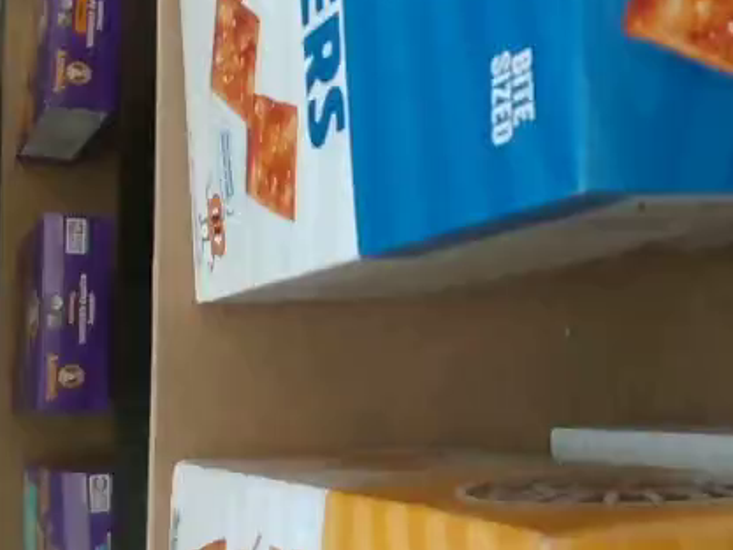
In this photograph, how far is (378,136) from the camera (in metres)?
0.198

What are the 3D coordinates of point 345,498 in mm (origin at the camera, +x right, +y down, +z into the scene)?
(-4, 40, 190)

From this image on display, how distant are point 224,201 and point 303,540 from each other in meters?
0.116

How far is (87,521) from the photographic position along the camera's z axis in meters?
0.747

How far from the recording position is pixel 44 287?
2.470 ft

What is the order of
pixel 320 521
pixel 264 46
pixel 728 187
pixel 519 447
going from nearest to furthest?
1. pixel 728 187
2. pixel 320 521
3. pixel 264 46
4. pixel 519 447

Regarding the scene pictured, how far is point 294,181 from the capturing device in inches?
9.47

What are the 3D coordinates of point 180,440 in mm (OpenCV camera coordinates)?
(-55, 49, 323)

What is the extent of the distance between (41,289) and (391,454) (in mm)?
515

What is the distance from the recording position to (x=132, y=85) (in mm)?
372

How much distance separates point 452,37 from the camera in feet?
0.562

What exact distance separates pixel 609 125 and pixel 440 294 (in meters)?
0.226

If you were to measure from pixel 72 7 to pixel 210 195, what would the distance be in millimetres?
527

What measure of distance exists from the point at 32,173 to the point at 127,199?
61.7 centimetres

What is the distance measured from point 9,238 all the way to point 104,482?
0.286 m

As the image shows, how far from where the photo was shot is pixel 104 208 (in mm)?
972

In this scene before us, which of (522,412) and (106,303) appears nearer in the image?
(522,412)

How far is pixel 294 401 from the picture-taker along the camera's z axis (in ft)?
1.107

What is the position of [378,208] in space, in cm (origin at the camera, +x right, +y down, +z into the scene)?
(0.2, -1.3, 19.8)

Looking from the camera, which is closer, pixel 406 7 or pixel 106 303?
pixel 406 7

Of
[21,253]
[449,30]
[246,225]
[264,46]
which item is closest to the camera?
[449,30]

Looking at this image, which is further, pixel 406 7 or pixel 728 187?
pixel 406 7

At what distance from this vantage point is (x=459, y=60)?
0.555ft
